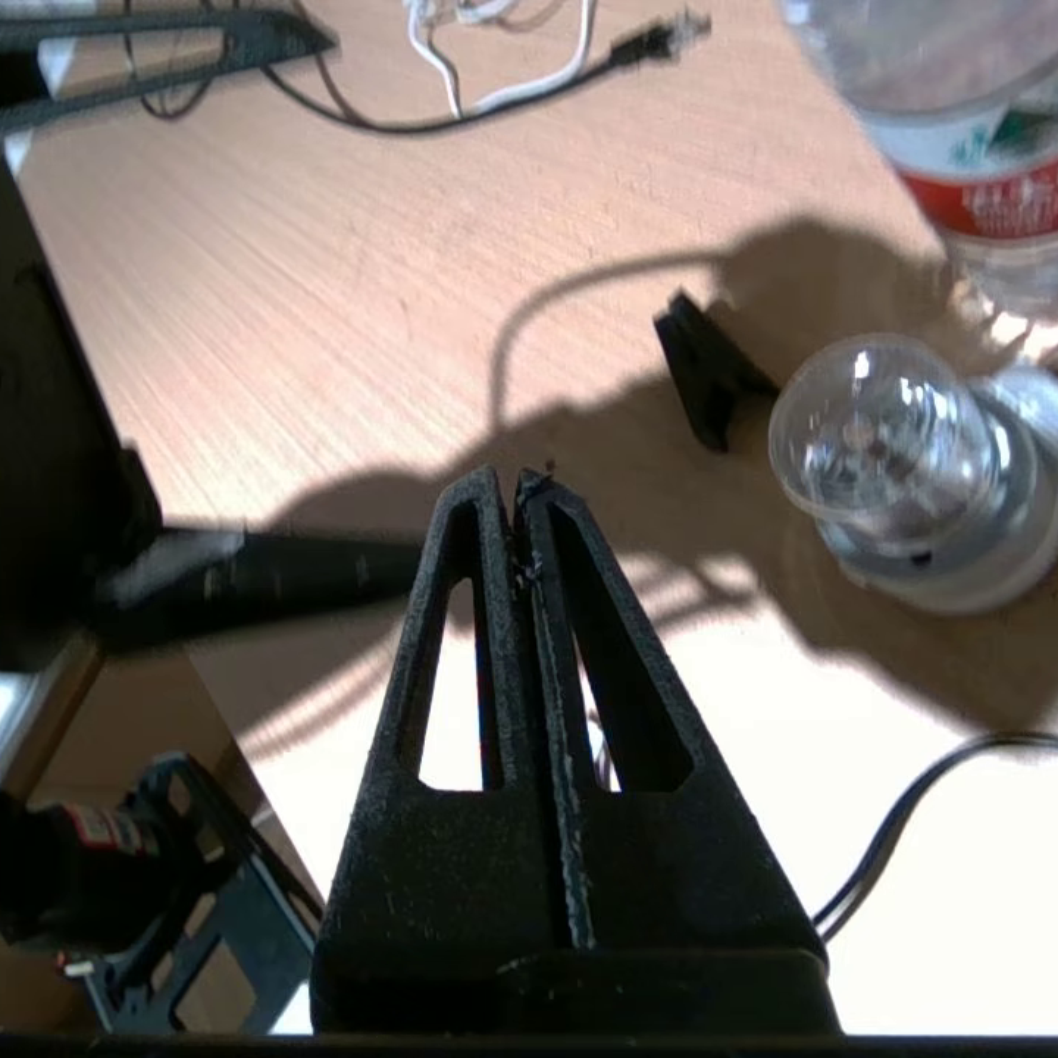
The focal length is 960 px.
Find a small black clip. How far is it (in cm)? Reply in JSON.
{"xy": [714, 372], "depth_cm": 33.5}
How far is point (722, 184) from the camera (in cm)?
38.0
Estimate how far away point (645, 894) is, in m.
0.07
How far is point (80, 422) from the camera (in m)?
0.20
